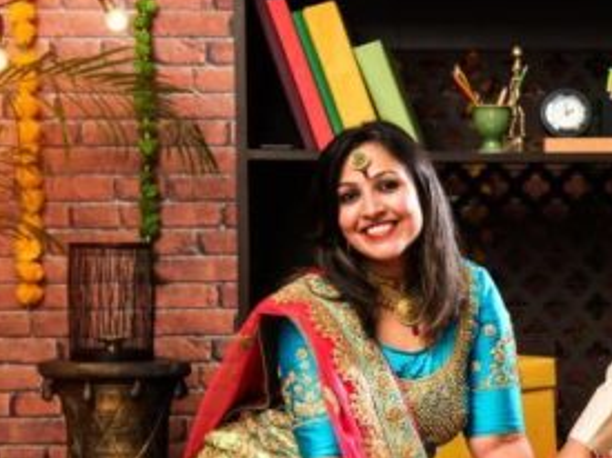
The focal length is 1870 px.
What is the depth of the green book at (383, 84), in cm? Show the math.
Edge pixels: (374, 40), (416, 141)
Actual size ~ 26.8 cm
Size in the image = sqrt((416 - 374)**2 + (141 - 40)**2) = 109 px
Distance from the camera = focal length * actual size / size in the image = 1870 * 26.8 / 109 = 459.8 cm
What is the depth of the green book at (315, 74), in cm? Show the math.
Edge pixels: (295, 12), (338, 133)
Actual size ~ 31.3 cm
Size in the image = sqrt((338 - 295)**2 + (133 - 12)**2) = 128 px
Distance from the camera = focal length * actual size / size in the image = 1870 * 31.3 / 128 = 457.3 cm
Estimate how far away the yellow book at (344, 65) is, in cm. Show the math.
Edge pixels: (317, 3), (360, 124)
Actual size ~ 31.4 cm
Size in the image = sqrt((360 - 317)**2 + (124 - 3)**2) = 128 px
Distance from the camera = focal length * actual size / size in the image = 1870 * 31.4 / 128 = 458.7 cm
